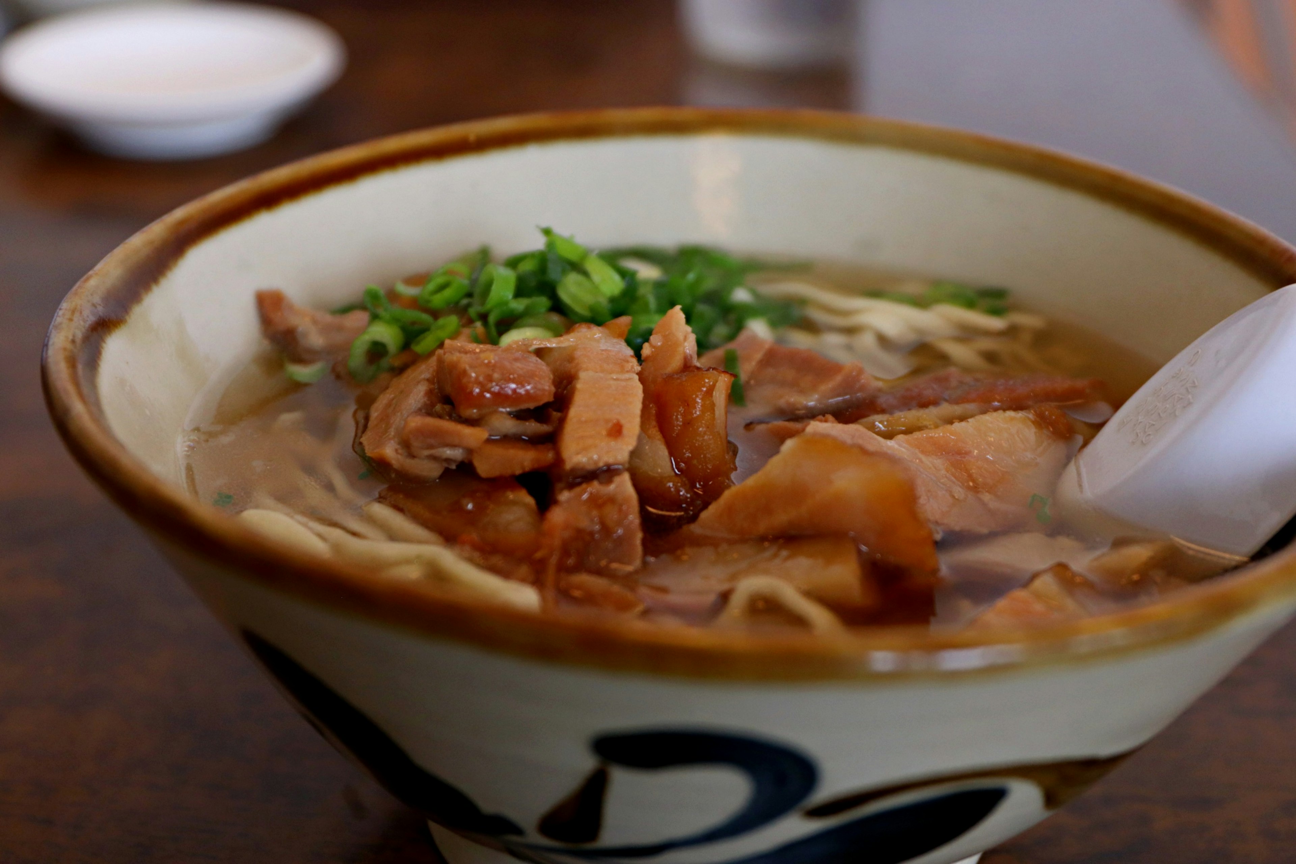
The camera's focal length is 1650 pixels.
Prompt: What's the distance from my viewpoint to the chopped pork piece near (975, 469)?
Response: About 23.0 cm.

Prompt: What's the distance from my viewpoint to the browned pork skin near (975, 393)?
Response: About 25.4 cm.

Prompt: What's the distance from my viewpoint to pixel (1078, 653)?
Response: About 15.7 cm.

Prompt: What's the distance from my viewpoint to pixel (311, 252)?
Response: About 26.2 cm.

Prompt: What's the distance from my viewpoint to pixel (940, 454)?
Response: About 23.0 cm.

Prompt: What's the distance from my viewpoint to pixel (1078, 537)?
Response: About 22.2 cm.

